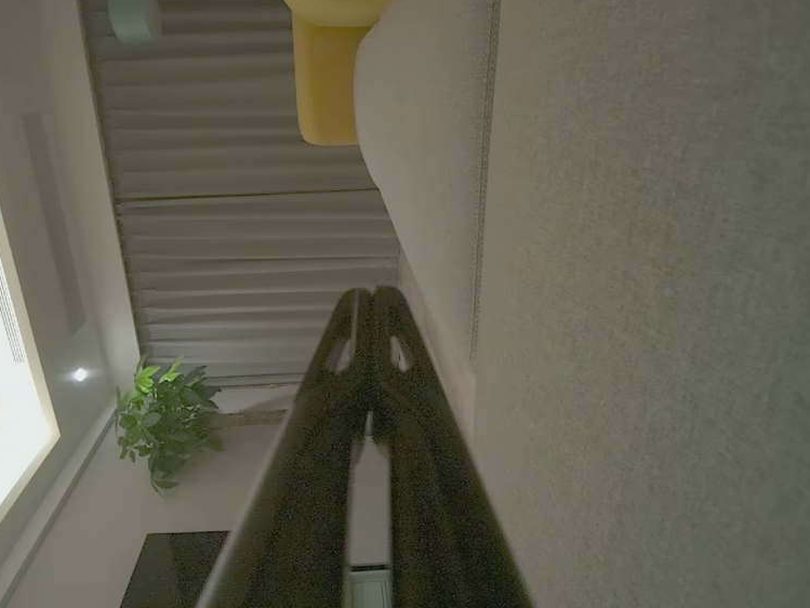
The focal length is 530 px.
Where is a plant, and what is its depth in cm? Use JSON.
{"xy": [166, 406], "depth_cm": 346.0}
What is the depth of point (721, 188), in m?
0.152
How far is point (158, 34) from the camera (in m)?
3.044
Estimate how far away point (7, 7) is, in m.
3.057
